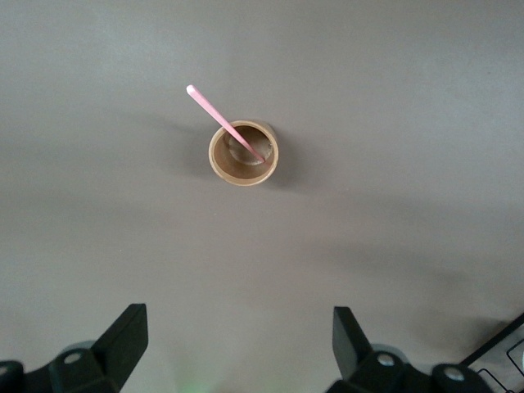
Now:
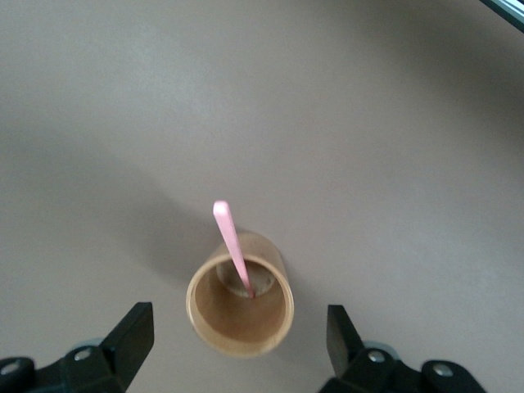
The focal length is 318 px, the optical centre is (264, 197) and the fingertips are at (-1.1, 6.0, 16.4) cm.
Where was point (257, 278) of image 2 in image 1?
[261, 148]
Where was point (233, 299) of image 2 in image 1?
[250, 167]
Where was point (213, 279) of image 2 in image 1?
[230, 159]
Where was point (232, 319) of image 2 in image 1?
[251, 174]
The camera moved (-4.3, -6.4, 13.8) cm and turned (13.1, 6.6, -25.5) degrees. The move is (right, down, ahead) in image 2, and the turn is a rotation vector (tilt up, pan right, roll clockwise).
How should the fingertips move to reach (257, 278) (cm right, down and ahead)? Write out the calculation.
In image 1: (261, 148)
Lens distortion: small
Without the rotation = (261, 148) rotated by (-13.1, -6.6, 25.5) degrees = (231, 214)
Disparity in y = 214 - 278 = -64 px
Pixels from centre = 214 - 197 = 17 px
Depth = (focal length · move down - pixels from centre · move ahead) / disparity = (318 · (-6.4) - 17 · 13.8) / (-64) = (-2035.2 - 234.6) / (-64) = -2269.8 / (-64) = 35.5 cm
Right of the camera = (x - centre x) · depth / focal length = (257 - 264) · 35.5 / 318 = -0.8 cm
Down from the camera = (y - centre y) · depth / focal length = (278 - 197) · 35.5 / 318 = 9.0 cm
Offset = (right, down, depth) - fingertips = (-0.8, 9.0, 35.5) - (-1.1, 6.0, 16.4) = (0.3, 3.0, 19.1) cm
Would closing now pinch that exact spot? no
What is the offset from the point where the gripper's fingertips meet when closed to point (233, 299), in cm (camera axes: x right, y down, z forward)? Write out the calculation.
In image 1: (250, 167)
Lens distortion: small
Without the rotation = (250, 167) rotated by (-13.1, -6.6, 25.5) degrees = (212, 226)
Disparity in y = 226 - 299 = -73 px
Pixels from centre = 226 - 197 = 29 px
Depth = (focal length · move down - pixels from centre · move ahead) / disparity = (318 · (-6.4) - 29 · 13.8) / (-73) = (-2035.2 - 400.2) / (-73) = -2435.4 / (-73) = 33.4 cm
Right of the camera = (x - centre x) · depth / focal length = (233 - 264) · 33.4 / 318 = -3.3 cm
Down from the camera = (y - centre y) · depth / focal length = (299 - 197) · 33.4 / 318 = 10.7 cm
Offset = (right, down, depth) - fingertips = (-3.3, 10.7, 33.4) - (-1.1, 6.0, 16.4) = (-2.2, 4.7, 17.0) cm
Would closing now pinch that exact spot? no
